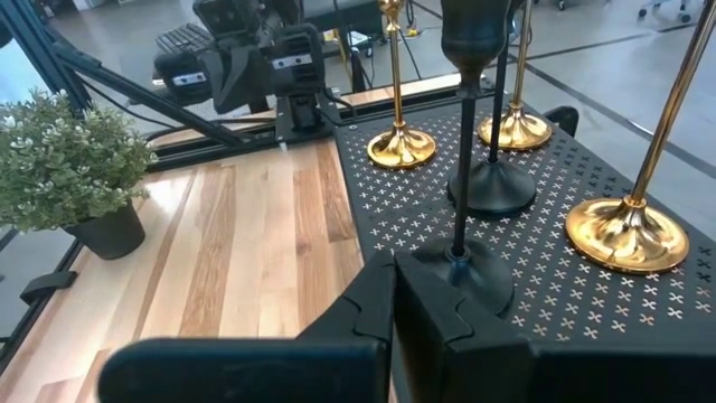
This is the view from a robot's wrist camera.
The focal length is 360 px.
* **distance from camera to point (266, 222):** 50.9 centimeters
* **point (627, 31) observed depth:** 324.8 centimeters
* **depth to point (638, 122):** 210.4 centimeters
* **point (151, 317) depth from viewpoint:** 40.4 centimeters
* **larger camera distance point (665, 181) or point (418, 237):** Point (665, 181)
